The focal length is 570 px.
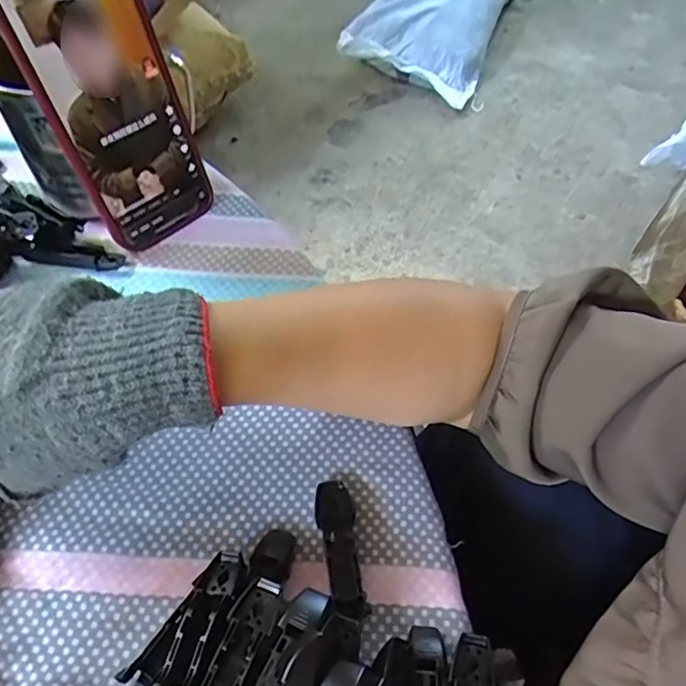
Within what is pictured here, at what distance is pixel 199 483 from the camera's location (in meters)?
0.288

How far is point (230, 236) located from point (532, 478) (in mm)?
254

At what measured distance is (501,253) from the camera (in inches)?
60.66

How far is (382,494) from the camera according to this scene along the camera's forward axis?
0.933ft

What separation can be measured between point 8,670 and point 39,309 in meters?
0.159

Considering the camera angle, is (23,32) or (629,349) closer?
(629,349)

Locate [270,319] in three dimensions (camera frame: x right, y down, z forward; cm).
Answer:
(-3.1, -0.8, 25.2)

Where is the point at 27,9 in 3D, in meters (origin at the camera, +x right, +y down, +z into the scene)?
(-0.157, -0.161, 0.318)

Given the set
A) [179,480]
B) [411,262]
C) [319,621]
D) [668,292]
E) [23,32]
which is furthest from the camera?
[411,262]

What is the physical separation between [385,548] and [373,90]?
2048 mm

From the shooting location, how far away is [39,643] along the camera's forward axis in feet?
0.786

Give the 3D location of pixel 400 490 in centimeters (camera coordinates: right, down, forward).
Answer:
(3.0, 7.7, 28.5)

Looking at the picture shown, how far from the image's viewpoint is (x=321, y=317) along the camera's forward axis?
26.2 centimetres

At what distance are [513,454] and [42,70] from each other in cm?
32.0

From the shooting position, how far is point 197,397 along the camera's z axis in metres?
0.222

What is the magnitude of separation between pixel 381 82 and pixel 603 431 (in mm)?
2058

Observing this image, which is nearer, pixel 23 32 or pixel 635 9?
pixel 23 32

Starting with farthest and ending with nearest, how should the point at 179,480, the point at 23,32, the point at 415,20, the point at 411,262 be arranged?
the point at 415,20, the point at 411,262, the point at 23,32, the point at 179,480

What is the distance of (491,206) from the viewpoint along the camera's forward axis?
168.3cm

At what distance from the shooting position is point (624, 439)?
24.7 centimetres

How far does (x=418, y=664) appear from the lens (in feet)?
0.731

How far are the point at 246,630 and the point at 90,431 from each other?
102 millimetres

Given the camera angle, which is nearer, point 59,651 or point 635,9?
point 59,651
